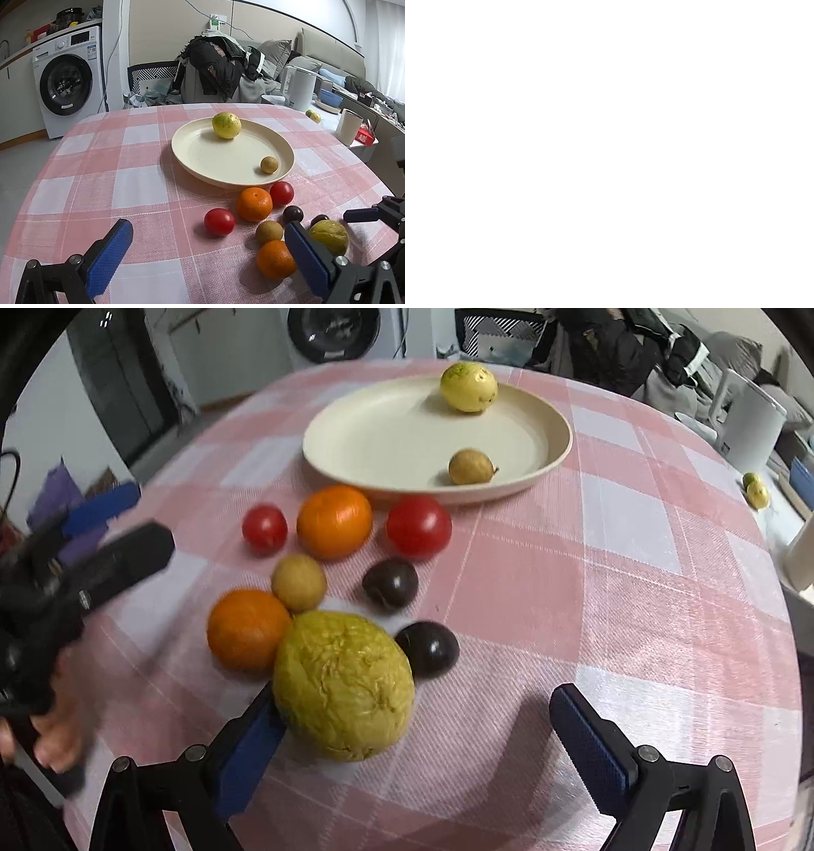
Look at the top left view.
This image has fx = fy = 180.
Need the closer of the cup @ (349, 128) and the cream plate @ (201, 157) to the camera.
the cream plate

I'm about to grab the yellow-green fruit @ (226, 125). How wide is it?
approximately 5.4 cm

